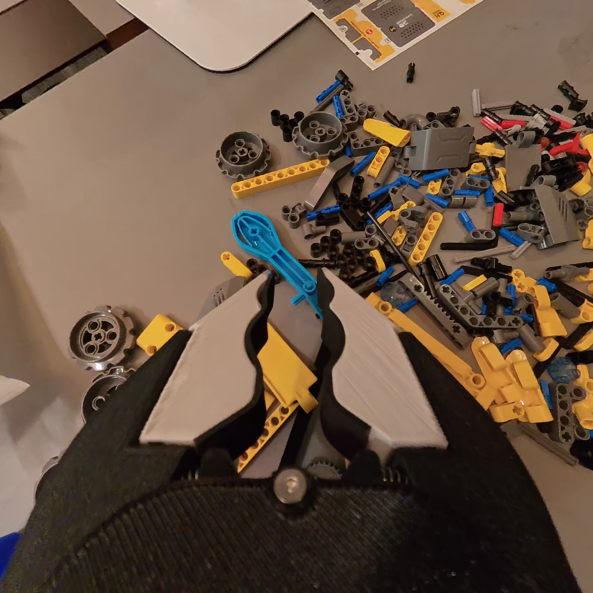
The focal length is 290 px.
range to the surface at (21, 540) = 14.1 centimeters.
range to the surface at (108, 219) = 20.5 centimeters.
range to the surface at (462, 53) = 24.1 centimeters.
range to the surface at (47, 14) = 26.8 centimeters.
range to the surface at (351, 102) = 22.1 centimeters.
